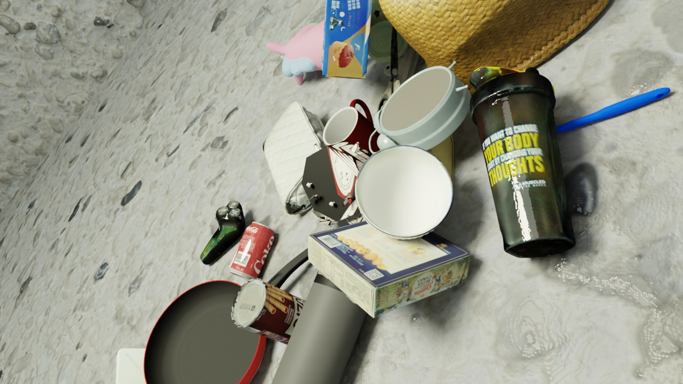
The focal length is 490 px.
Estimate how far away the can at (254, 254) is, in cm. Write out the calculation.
Edges: (263, 224), (241, 276)
Actual size parallel to the image plane ≈ 10.0 cm
Size in the image = √((263 − 241)² + (276 − 224)²) = 56 px
Depth = focal length × actual size ÷ size in the image = 490 × 10.0 ÷ 56 = 87.5 cm
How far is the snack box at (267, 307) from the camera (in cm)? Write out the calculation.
Edges: (236, 297), (296, 323)
Actual size parallel to the image plane ≈ 9.2 cm
Size in the image = √((296 − 236)² + (323 − 297)²) = 65 px
Depth = focal length × actual size ÷ size in the image = 490 × 9.2 ÷ 65 = 69.4 cm
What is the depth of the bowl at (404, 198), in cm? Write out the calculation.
Edges: (355, 191), (453, 191)
Actual size parallel to the image plane ≈ 12.3 cm
Size in the image = 453 − 355 = 98 px
Depth = focal length × actual size ÷ size in the image = 490 × 12.3 ÷ 98 = 61.5 cm
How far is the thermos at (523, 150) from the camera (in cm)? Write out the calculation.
Edges: (505, 68), (531, 257)
Actual size parallel to the image plane ≈ 21.6 cm
Size in the image = √((531 − 505)² + (257 − 68)²) = 191 px
Depth = focal length × actual size ÷ size in the image = 490 × 21.6 ÷ 191 = 55.4 cm
